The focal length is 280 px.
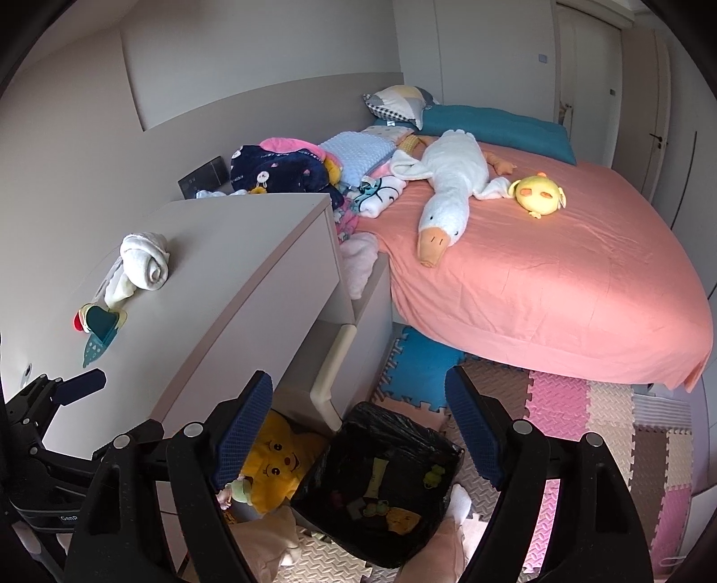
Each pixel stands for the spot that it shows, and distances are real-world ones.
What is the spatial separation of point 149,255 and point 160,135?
46.5cm

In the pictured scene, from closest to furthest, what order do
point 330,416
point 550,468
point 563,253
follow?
point 550,468 < point 330,416 < point 563,253

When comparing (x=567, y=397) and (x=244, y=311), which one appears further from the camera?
(x=567, y=397)

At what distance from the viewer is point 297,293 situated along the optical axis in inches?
15.31

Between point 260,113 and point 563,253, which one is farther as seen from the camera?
point 260,113

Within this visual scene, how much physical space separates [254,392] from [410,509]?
0.79 m

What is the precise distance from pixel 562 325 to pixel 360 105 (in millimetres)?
1600

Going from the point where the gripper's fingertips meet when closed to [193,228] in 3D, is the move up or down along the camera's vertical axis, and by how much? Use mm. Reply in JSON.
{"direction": "up", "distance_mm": 163}

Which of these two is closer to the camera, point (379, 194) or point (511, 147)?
point (379, 194)

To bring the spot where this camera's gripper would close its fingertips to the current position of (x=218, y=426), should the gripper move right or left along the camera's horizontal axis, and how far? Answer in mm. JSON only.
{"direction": "left", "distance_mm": 46}

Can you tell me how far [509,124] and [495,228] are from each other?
3.858 ft

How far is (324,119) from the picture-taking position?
1116mm

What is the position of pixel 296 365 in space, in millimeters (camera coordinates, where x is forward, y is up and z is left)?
(574, -138, 134)

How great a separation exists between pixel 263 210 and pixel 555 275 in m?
0.74

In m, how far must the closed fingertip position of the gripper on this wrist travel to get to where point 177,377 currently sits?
0.19

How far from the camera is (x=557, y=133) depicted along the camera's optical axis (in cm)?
120.5

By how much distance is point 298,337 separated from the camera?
416mm

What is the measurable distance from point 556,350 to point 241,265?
937mm

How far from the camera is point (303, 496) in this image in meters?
0.55

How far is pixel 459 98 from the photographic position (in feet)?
6.55

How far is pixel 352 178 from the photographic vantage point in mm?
811

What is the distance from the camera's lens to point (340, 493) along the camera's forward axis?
0.68 meters

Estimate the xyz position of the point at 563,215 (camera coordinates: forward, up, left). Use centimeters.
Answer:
(79.3, 32.9, -77.7)

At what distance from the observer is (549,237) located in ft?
2.34

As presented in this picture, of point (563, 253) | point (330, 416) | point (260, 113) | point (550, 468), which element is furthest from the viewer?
point (260, 113)

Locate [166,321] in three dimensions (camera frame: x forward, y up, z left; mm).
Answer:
(257, -23, 219)

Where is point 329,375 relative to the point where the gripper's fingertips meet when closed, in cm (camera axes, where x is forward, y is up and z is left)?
(41.9, -11.5, 6.0)
